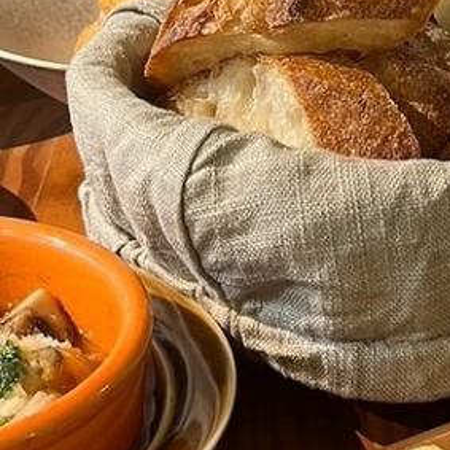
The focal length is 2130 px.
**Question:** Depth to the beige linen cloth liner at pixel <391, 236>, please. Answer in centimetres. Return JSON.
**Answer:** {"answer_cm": 68.2}

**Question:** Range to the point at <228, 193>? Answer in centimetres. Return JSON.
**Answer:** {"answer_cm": 68.8}

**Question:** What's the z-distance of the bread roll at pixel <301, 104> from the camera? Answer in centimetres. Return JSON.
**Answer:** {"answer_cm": 72.6}

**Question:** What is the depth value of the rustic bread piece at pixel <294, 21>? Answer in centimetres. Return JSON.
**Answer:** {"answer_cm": 73.4}

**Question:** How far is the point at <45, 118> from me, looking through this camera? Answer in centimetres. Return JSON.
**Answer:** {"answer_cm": 97.5}

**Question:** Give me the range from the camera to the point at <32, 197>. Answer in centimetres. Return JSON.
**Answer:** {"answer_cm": 87.6}

